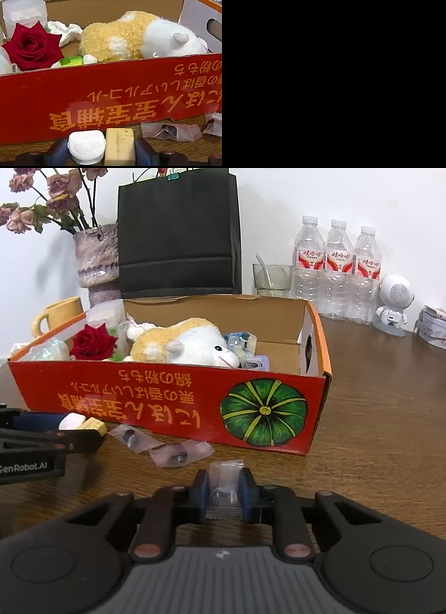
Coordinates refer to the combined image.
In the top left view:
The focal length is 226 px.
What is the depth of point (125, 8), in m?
0.355
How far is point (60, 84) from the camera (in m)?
0.145
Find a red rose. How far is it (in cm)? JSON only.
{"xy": [31, 46], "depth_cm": 20.1}
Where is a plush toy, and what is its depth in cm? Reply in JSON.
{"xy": [142, 40], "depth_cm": 23.3}
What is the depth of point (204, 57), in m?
0.157
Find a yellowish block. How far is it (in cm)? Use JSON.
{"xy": [120, 148], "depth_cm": 15.9}
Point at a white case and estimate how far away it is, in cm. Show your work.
Pixel: (87, 146)
Opposite edges: (86, 130), (86, 165)
Apparent span = 165 - 130 = 35 px
Physical span: about 2.7 cm
Distance = focal length * physical span / apparent span = 226 * 2.7 / 35 = 17.4 cm
